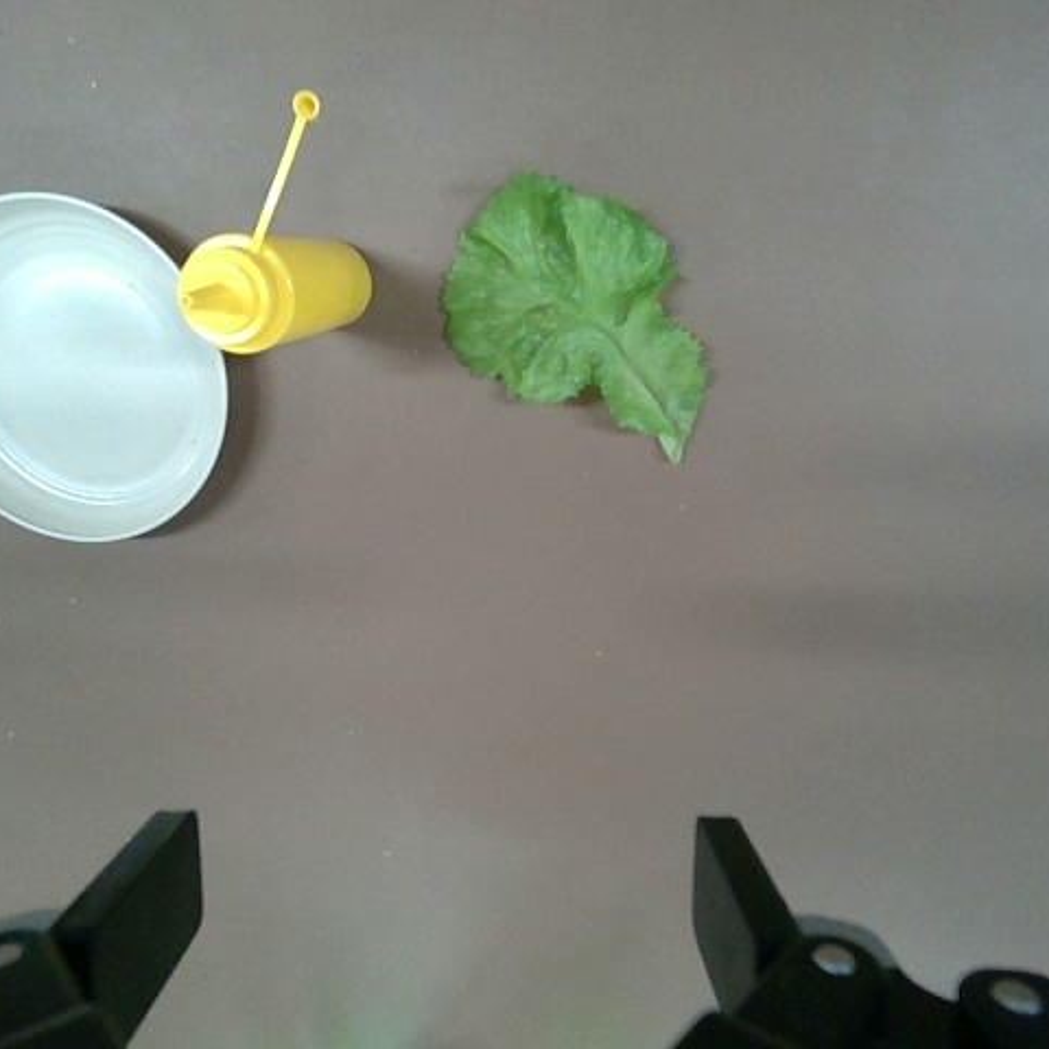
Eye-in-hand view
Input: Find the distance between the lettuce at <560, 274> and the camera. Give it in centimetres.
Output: 44.1
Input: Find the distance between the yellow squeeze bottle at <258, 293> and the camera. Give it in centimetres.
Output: 33.0
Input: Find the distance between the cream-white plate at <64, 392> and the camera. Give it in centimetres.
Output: 50.4
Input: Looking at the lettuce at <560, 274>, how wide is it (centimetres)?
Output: 14.1
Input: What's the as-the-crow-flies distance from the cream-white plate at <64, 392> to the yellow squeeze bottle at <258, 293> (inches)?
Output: 9.6
